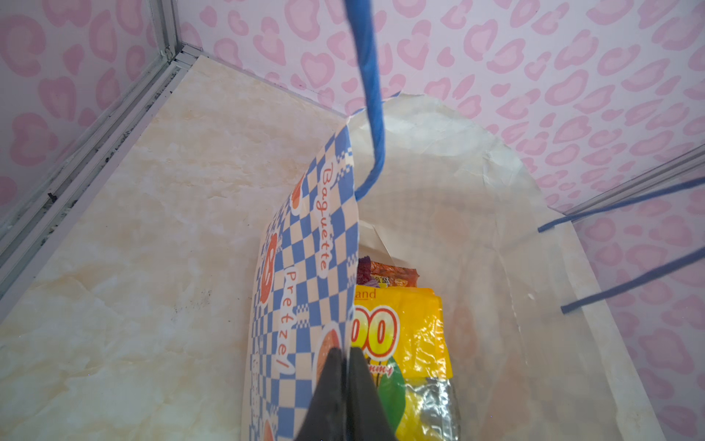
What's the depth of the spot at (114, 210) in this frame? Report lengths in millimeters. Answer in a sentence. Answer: From the viewpoint of this photo, the spot at (114, 210) is 318 millimeters away.
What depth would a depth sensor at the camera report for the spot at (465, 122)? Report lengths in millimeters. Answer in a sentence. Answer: Looking through the camera, the spot at (465, 122) is about 217 millimeters away.
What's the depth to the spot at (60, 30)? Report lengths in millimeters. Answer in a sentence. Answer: Relative to the camera, the spot at (60, 30) sits at a depth of 312 millimeters.
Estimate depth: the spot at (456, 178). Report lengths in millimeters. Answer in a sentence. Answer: The spot at (456, 178) lies at roughly 272 millimeters from the camera.
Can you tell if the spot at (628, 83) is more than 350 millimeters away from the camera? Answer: yes
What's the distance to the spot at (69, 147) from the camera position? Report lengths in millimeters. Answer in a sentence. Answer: From the look of it, the spot at (69, 147) is 370 millimeters from the camera.
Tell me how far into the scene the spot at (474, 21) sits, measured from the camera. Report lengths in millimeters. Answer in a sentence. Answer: Looking through the camera, the spot at (474, 21) is about 449 millimeters away.
